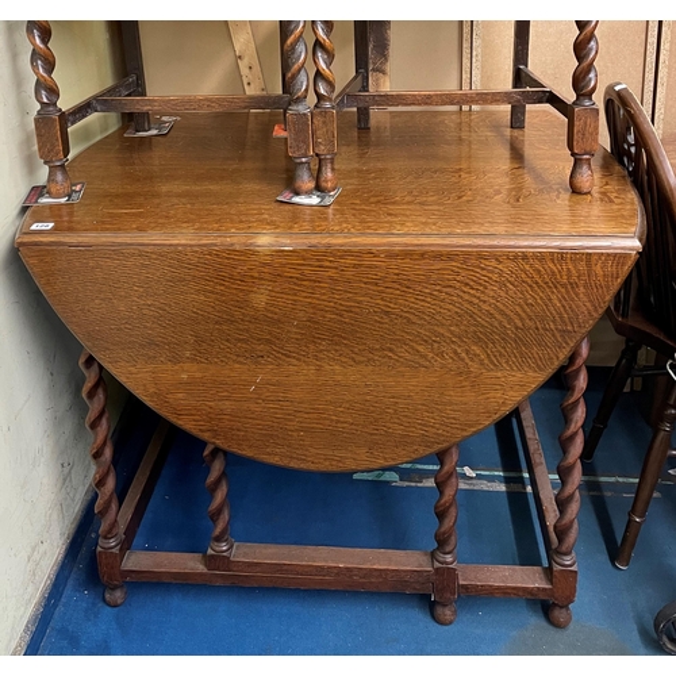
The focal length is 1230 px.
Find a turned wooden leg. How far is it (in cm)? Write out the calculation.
Position in the image: (568, 490)
Edge pixels: (560, 625), (584, 338)
Apparent size = √((584 − 560)² + (625 − 338)²) = 288 px
Actual size ≈ 53.7 cm
Distance = focal length × actual size / apparent size = 1230 × 53.7 / 288 = 229.3 cm
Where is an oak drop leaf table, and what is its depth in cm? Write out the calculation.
Position in the image: (335, 321)
Edge pixels: (65, 321), (595, 321)
Apparent size = 595 − 65 = 530 px
Actual size ≈ 92.0 cm
Distance = focal length × actual size / apparent size = 1230 × 92.0 / 530 = 213.5 cm
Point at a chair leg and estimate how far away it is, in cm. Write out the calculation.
Position in the image: (611, 396)
Edge pixels: (584, 459), (634, 342)
Apparent size = √((634 − 584)² + (459 − 342)²) = 127 px
Actual size ≈ 28.4 cm
Distance = focal length × actual size / apparent size = 1230 × 28.4 / 127 = 275.1 cm
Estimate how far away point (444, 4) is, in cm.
205.5
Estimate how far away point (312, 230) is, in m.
2.051
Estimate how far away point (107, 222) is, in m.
2.108
